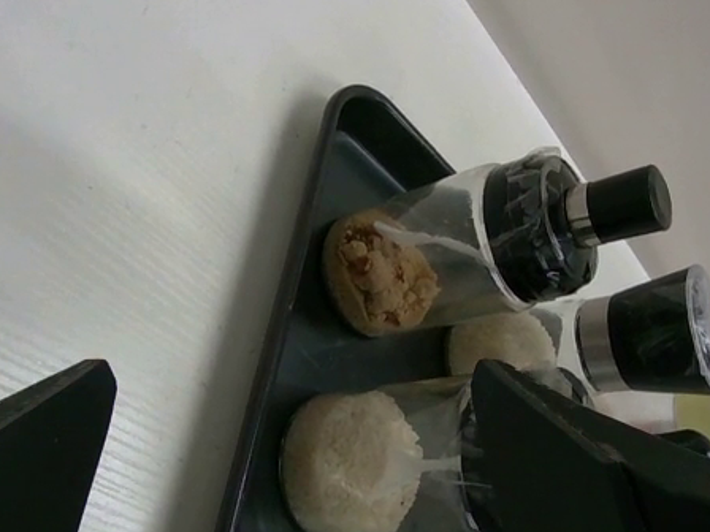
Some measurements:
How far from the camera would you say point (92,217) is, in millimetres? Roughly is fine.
210 mm
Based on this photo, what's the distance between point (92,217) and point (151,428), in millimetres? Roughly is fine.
76 mm
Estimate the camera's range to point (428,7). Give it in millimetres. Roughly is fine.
454 mm
